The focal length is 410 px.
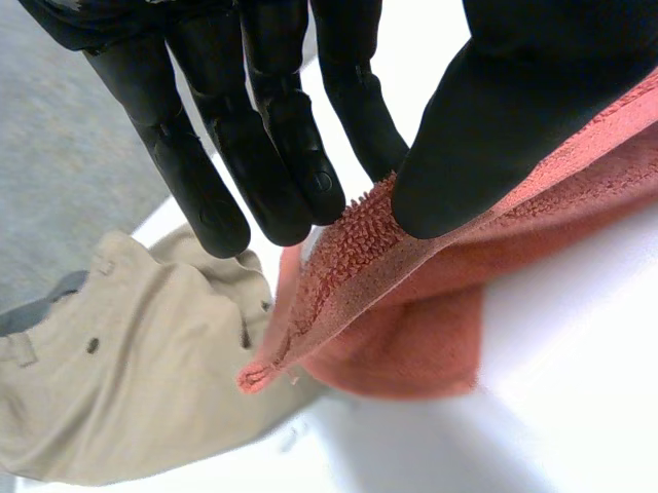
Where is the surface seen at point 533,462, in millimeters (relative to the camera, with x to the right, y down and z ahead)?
(100, 104, 196)

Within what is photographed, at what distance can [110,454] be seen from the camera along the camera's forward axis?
32.6 centimetres

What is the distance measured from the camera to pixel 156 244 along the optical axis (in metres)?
0.54

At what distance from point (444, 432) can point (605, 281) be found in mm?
126

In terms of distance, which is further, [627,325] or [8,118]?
[8,118]

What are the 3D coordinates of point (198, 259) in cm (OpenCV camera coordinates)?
(-13.4, 1.0, 41.3)

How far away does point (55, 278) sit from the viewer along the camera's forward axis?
2.212ft

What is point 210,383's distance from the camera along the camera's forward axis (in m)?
0.31

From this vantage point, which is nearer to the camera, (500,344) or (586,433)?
(586,433)

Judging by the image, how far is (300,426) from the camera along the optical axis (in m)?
0.27

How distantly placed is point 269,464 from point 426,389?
0.373ft

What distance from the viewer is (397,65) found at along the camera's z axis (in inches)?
21.47

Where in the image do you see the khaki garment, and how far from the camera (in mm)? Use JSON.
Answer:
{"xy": [134, 380], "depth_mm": 345}

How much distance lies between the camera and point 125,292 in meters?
0.40

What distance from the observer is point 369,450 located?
0.784ft

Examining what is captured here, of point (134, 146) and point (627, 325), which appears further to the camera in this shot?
point (134, 146)

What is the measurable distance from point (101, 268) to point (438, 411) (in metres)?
0.41
